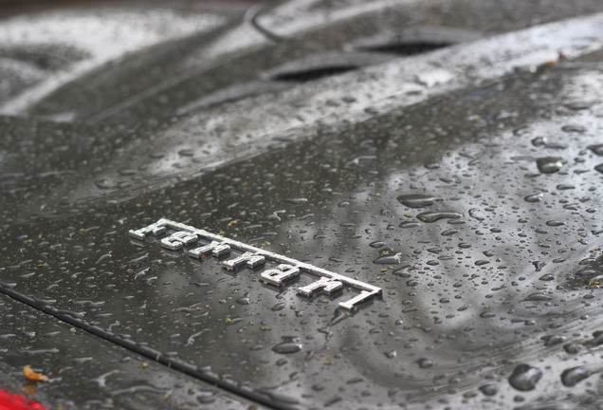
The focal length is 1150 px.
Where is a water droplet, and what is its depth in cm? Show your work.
Location: (437, 215)
Opposite edges: (416, 216), (461, 214)
Size in pixels = √((461 - 416)² + (216 - 214)²) = 45 px
True size ≈ 2.2 cm
Distance = focal length · true size / size in pixels = 1150 · 2.2 / 45 = 56.2 cm
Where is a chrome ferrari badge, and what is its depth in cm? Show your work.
Location: (254, 260)
Opposite edges: (131, 230), (379, 294)
Size in pixels = √((379 - 131)² + (294 - 230)²) = 256 px
True size ≈ 12.5 cm
Distance = focal length · true size / size in pixels = 1150 · 12.5 / 256 = 56.2 cm
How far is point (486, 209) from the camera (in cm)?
57.9
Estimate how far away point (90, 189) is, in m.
0.683
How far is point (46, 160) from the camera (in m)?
0.739
